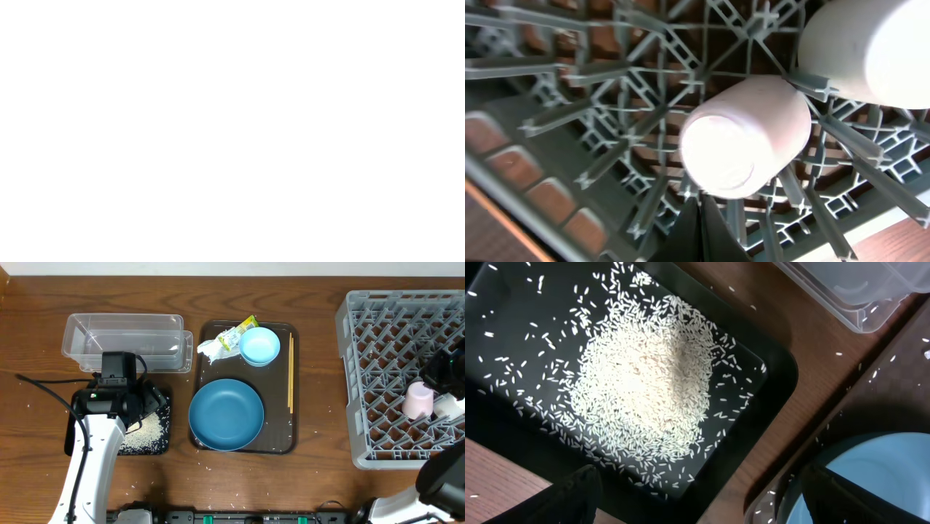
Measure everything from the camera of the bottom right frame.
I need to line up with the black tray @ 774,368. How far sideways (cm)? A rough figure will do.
7 centimetres to the right
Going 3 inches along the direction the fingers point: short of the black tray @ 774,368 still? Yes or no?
Yes
